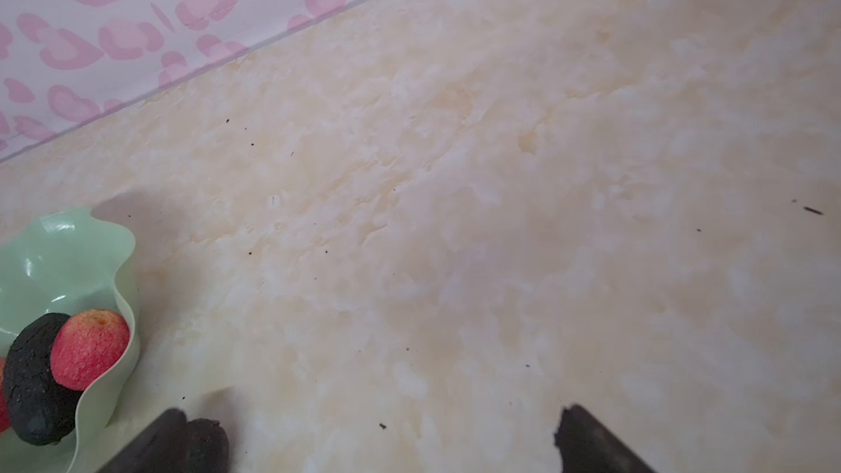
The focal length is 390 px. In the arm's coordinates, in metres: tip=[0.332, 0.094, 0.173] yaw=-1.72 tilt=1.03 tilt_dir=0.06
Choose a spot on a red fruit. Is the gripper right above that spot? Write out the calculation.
Red fruit: pixel (89, 347)
Where the gripper would land: (460, 442)
Gap right in the picture ≈ -0.243 m
Gap up in the picture ≈ 0.057 m
Picture right, in the arm's axes = (cos(yaw), sin(yaw)) = (cos(-1.72), sin(-1.72)) = (-0.149, -0.989)
Picture up, in the arm's axes = (-sin(yaw), cos(yaw)) = (0.989, -0.149)
Move = gap right · picture right + gap up · picture up = -0.243 · (-0.149, -0.989) + 0.057 · (0.989, -0.149) = (0.093, 0.232) m
New position = tip + move = (0.332, 0.094) + (0.093, 0.232) = (0.425, 0.326) m
Distance to move = √(0.093² + 0.232²) = 0.250 m
Lined up (within 0.02 m)? 0.250 ≥ 0.02, so no
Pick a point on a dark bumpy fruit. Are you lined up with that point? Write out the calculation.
Dark bumpy fruit: pixel (39, 400)
Where the gripper would land: (460, 442)
Gap right in the picture ≈ -0.290 m
Gap up in the picture ≈ 0.028 m
Picture right, in the arm's axes = (cos(yaw), sin(yaw)) = (cos(-1.72), sin(-1.72)) = (-0.149, -0.989)
Picture up, in the arm's axes = (-sin(yaw), cos(yaw)) = (0.989, -0.149)
Move = gap right · picture right + gap up · picture up = -0.290 · (-0.149, -0.989) + 0.028 · (0.989, -0.149) = (0.071, 0.283) m
New position = tip + move = (0.332, 0.094) + (0.071, 0.283) = (0.403, 0.377) m
Distance to move = √(0.071² + 0.283²) = 0.292 m
Lined up (within 0.02 m)? 0.292 ≥ 0.02, so no
